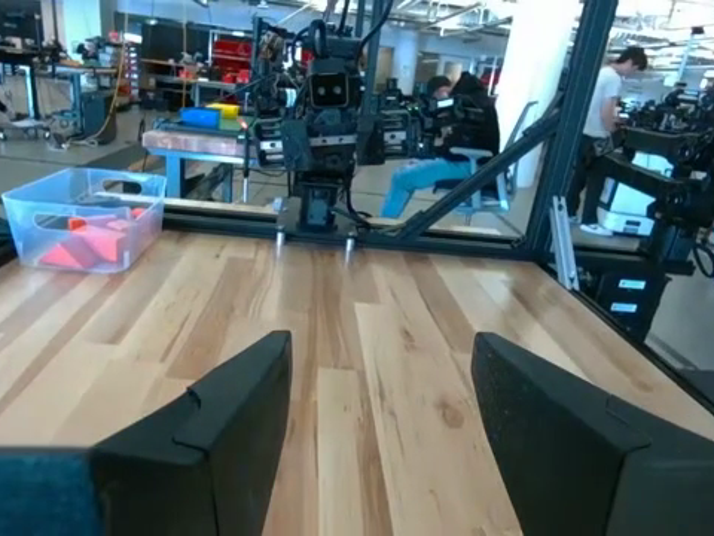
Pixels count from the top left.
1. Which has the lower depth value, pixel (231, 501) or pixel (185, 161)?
Pixel (231, 501)
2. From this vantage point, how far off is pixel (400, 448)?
35.2 cm
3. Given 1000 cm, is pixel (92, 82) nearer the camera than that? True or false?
True
